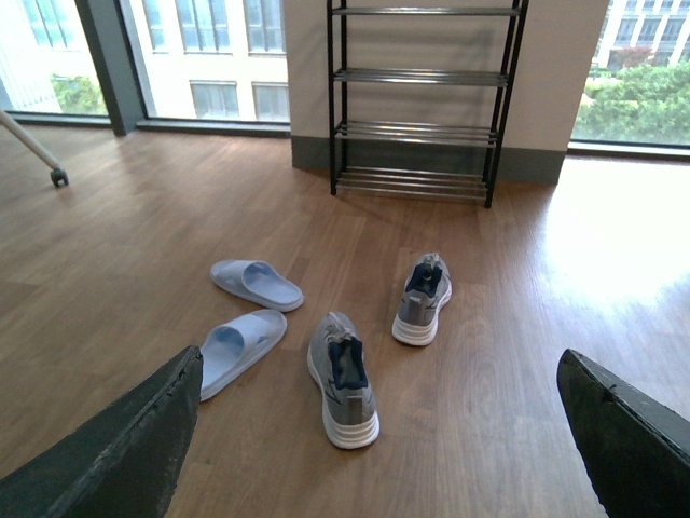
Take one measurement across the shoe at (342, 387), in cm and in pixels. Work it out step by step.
Physical size ≈ 23.0 cm
Edge pixels: (326, 316), (356, 447)
Apparent size = √((356 - 326)² + (447 - 316)²) = 134 px
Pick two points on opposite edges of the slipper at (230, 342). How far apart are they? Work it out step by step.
Physical size ≈ 9.6 cm
Edge pixels: (217, 326), (249, 366)
Apparent size = √((249 - 217)² + (366 - 326)²) = 51 px
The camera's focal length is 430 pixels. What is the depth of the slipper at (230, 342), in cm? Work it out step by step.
Distance = focal length · physical size / apparent size = 430 · 9.6 / 51 = 80.9 cm
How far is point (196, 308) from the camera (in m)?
0.906
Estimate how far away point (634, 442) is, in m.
0.076
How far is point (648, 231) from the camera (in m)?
1.207
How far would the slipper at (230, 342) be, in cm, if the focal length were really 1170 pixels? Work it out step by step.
Distance = focal length · physical size / apparent size = 1170 · 9.6 / 51 = 220.2 cm
